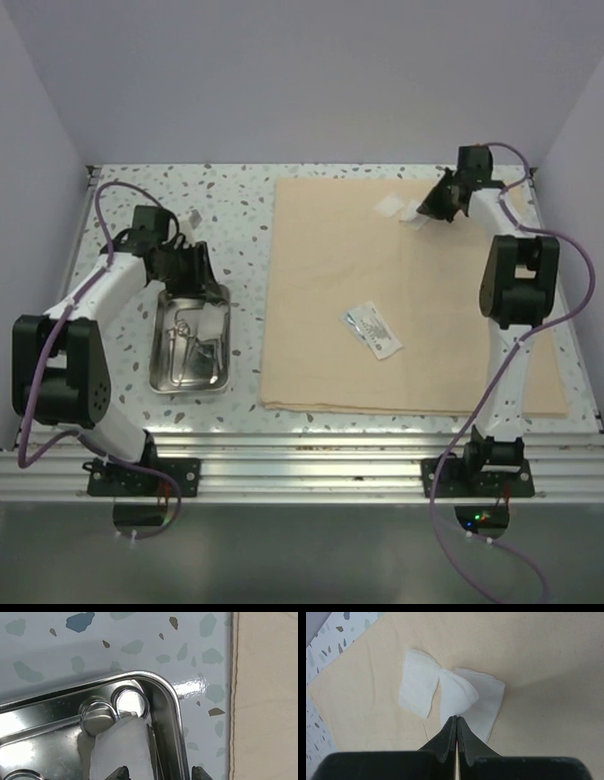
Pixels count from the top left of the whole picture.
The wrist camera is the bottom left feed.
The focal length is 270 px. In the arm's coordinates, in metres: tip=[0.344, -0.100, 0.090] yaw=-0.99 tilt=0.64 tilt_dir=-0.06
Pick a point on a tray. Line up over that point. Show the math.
Tray: pixel (53, 744)
Going straight down, the gripper lands at: (129, 731)
Offset right in the picture ≈ -0.053 m
Offset up in the picture ≈ -0.006 m
Picture right, in the arm's axes = (cos(yaw), sin(yaw)) = (cos(-0.99), sin(-0.99)) = (0.549, -0.836)
Picture up, in the arm's axes = (-sin(yaw), cos(yaw)) = (0.836, 0.549)
Move = offset right × picture right + offset up × picture up = -0.053 × (0.549, -0.836) + (-0.006) × (0.836, 0.549) = (-0.034, 0.041) m
Goal = tip + move = (0.344, -0.100) + (-0.034, 0.041) = (0.310, -0.059) m
Length of the move = √((-0.034)² + 0.041²) = 0.053 m
Lined up before the move (within 0.02 m)? 0.053 ≥ 0.02, so no
